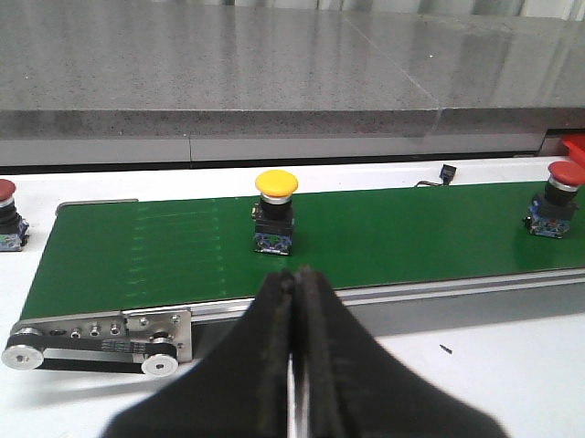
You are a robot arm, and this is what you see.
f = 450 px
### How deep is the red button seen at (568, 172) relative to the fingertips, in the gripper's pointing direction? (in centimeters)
33.6cm.

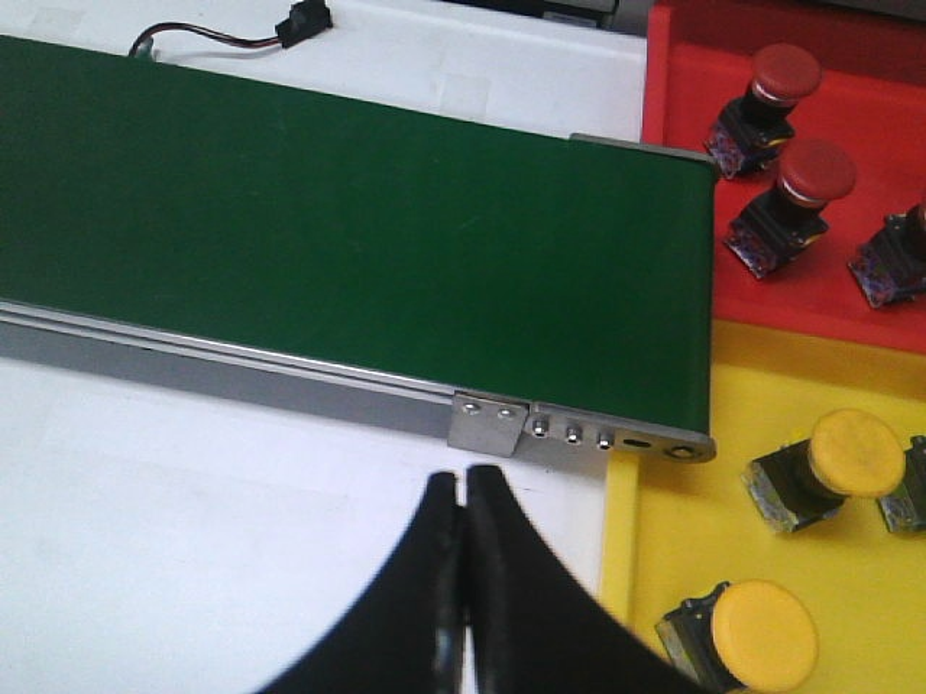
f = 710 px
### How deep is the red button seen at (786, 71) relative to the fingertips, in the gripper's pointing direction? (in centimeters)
31.3cm.

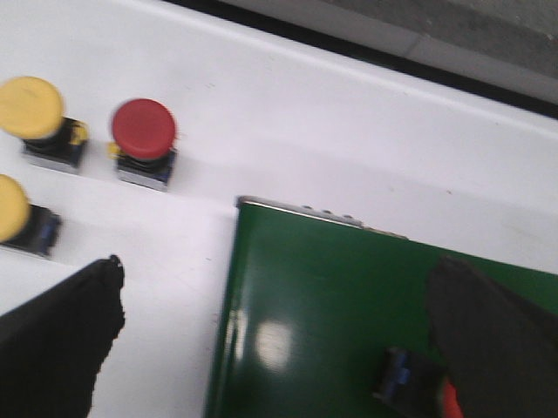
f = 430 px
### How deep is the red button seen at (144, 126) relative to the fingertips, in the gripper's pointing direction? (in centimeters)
15.7cm.

